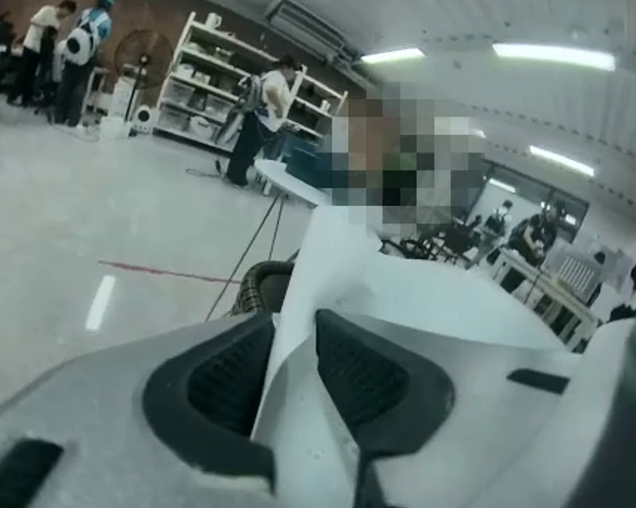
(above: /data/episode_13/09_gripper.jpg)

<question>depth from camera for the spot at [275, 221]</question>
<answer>About 2.09 metres.</answer>
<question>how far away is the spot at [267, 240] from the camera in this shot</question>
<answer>1.73 metres from the camera.</answer>
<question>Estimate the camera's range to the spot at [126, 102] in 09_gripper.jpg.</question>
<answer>It's 2.08 metres away.</answer>
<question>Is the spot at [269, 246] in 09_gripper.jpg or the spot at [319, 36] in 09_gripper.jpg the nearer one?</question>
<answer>I'd say the spot at [269, 246] in 09_gripper.jpg.</answer>
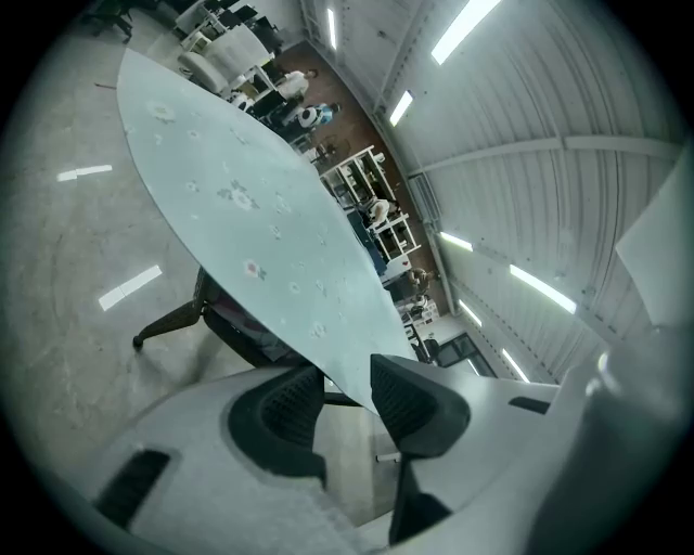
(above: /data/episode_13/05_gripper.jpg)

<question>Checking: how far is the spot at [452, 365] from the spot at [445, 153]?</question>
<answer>6.26 metres or so.</answer>
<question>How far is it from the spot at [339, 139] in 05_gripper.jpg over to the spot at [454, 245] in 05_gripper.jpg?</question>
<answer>It comes to 4.39 metres.</answer>
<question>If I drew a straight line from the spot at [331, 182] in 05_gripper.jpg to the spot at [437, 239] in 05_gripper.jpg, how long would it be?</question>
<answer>Roughly 3.64 metres.</answer>
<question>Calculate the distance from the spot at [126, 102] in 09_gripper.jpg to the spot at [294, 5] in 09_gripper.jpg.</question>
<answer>It comes to 3.01 metres.</answer>
